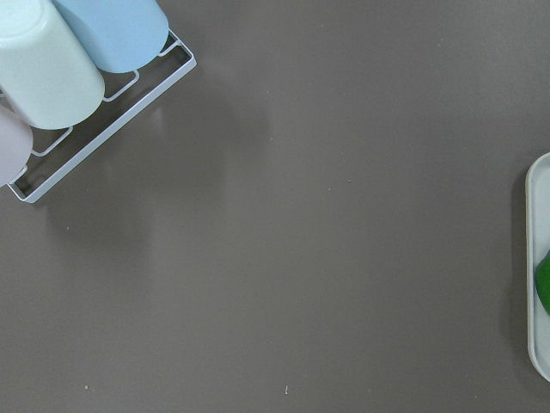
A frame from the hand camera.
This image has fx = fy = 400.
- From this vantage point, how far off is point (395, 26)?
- ~427 millimetres
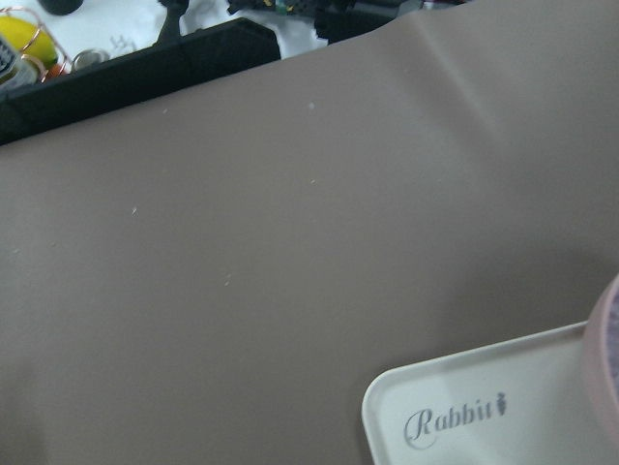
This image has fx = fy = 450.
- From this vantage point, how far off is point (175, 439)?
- ~363 millimetres
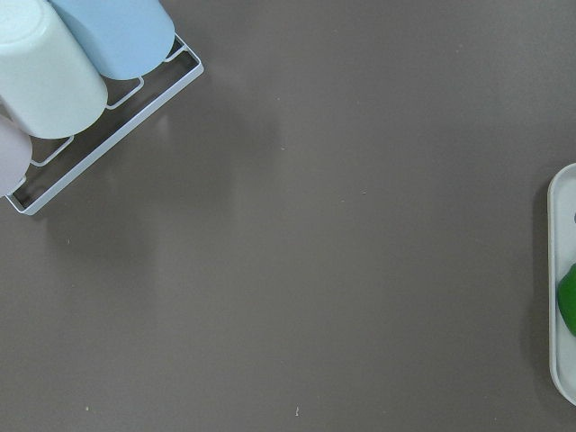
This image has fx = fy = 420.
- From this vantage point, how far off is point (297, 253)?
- ~393 millimetres
